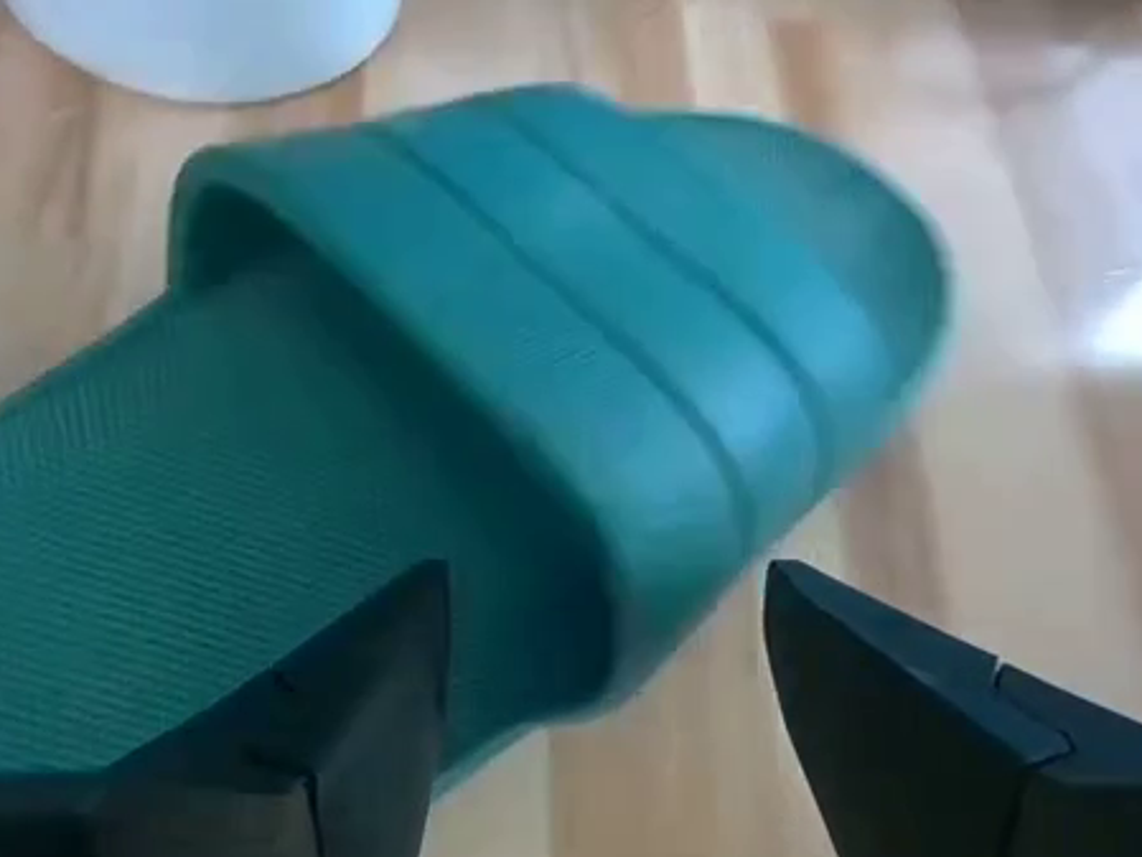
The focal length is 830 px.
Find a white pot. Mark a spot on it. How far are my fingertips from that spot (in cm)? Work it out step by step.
Where the fingertips would meet: at (629, 601), depth ≈ 10.9 cm
White pot: at (199, 39), depth ≈ 19.0 cm
Forward = object depth - fingertip depth = 19.0 - 10.9 = 8.1 cm
Right of the fingertips ≈ -9.1 cm
Down from the fingertips ≈ -11.6 cm
Straight-line distance = √(forward² + right² + down²) = √(8.1² + (-9.1)² + (-11.6)²) = 16.8 cm
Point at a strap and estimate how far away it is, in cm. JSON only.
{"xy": [629, 331], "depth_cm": 12.6}
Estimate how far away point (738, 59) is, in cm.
24.2
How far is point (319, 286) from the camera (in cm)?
15.2
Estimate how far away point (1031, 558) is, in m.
0.186
